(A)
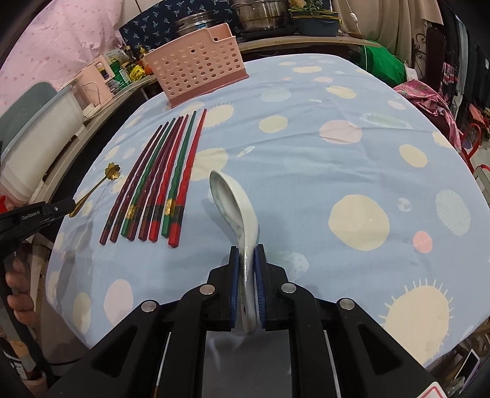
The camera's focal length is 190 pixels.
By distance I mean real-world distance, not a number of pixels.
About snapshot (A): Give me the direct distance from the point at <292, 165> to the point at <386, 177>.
~3.5 inches.
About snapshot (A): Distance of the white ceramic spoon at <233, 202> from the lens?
~5.5 inches.
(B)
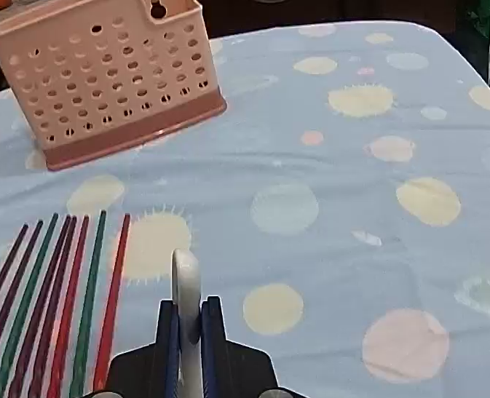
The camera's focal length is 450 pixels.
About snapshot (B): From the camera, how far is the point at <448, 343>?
~8.6 inches.
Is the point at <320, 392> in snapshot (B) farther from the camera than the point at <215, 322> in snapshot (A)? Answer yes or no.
Yes.
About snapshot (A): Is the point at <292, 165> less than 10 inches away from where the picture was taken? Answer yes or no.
Yes.
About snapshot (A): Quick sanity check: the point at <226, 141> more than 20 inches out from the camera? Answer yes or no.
No.
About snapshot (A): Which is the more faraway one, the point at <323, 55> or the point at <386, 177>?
The point at <323, 55>.
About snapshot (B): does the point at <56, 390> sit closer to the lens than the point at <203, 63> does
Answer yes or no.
Yes.
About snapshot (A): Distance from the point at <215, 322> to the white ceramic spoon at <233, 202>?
~3.5 inches.
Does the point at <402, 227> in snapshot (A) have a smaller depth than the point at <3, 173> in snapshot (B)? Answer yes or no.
Yes.
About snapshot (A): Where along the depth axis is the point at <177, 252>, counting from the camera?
~5.8 inches.
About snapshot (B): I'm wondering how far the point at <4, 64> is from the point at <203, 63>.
~7.1 inches.
